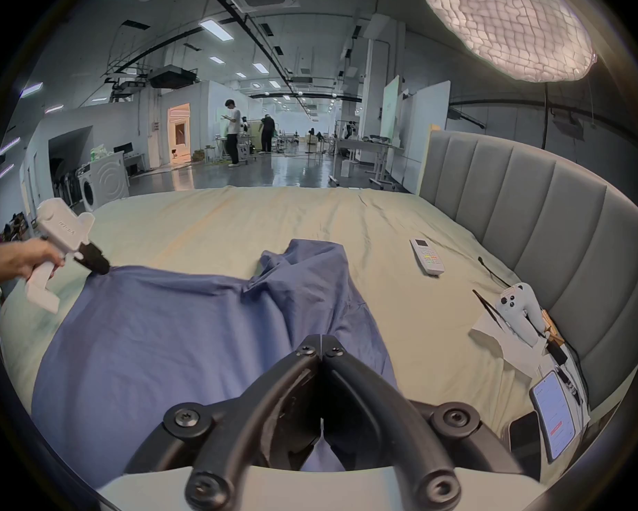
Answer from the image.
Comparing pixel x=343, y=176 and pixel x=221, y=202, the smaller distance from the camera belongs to pixel x=221, y=202.
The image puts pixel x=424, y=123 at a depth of 2158 mm.
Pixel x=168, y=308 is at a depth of 244 mm.
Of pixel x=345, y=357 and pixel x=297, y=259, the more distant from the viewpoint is pixel x=297, y=259.
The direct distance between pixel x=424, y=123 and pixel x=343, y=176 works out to 1724 mm.
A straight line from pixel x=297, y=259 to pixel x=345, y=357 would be 277 mm long.
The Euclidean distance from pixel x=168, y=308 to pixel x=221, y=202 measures 496 mm.
